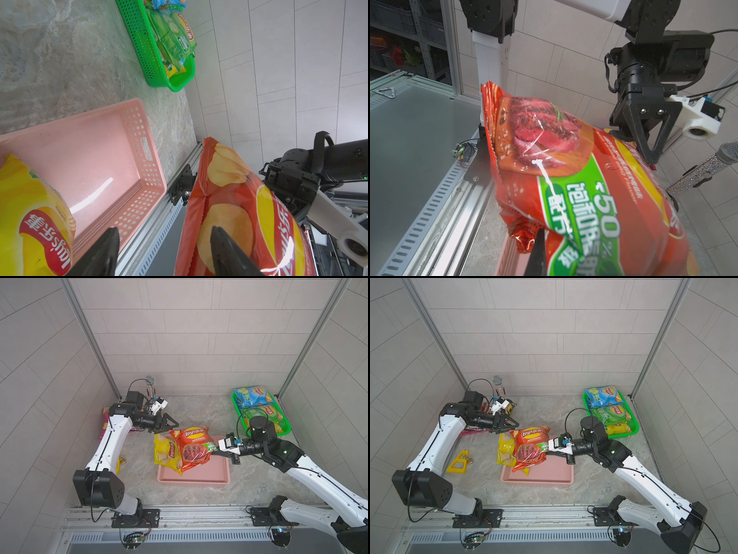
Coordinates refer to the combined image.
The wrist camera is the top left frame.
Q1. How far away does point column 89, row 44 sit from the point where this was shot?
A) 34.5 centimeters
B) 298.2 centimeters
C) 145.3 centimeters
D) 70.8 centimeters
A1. A)

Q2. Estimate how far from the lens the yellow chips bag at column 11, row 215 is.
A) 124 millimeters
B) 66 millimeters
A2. A)

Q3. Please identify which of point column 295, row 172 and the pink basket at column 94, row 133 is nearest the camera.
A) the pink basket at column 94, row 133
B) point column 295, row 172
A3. B)

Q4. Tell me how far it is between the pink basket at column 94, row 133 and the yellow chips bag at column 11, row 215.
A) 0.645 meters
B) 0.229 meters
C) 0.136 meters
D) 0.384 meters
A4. B)

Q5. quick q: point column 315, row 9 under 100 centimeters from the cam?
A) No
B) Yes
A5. B)

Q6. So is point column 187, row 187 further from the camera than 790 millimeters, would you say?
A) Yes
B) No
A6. B)

